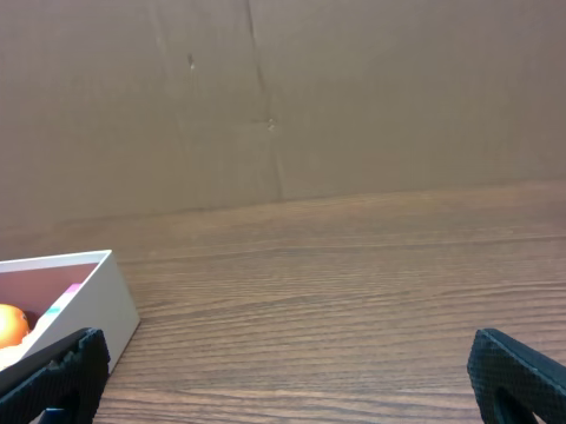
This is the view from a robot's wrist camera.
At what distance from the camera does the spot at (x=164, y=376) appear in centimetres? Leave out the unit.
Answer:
34.1
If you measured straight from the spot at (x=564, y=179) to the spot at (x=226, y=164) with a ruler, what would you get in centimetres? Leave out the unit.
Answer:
51.0
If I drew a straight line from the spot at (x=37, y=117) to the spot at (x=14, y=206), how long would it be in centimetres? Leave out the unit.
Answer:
20.2
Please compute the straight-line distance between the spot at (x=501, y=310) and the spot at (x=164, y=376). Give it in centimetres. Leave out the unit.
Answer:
31.1
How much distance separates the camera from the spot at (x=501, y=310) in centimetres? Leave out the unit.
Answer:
34.7
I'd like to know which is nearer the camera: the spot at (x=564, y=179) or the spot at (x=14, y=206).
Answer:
spot at (x=564, y=179)
